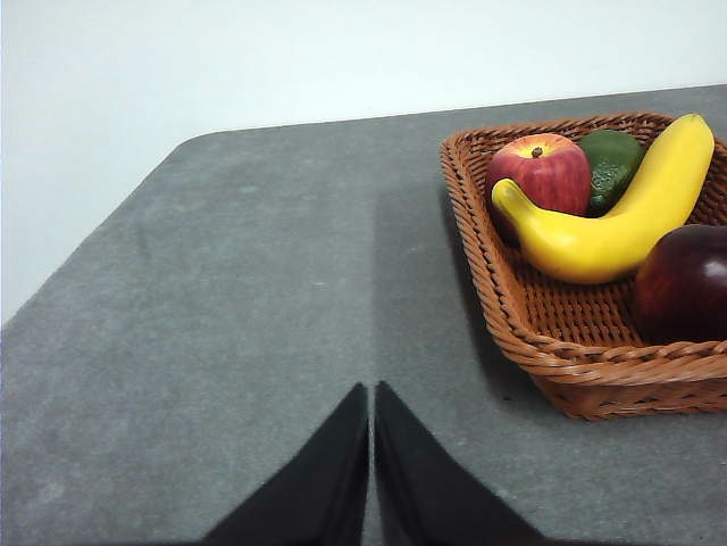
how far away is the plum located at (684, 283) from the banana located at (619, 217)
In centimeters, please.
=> 7.5
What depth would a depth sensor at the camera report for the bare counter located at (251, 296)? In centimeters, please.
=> 36.7
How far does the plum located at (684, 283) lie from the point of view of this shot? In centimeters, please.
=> 24.5
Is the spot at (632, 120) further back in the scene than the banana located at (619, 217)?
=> yep
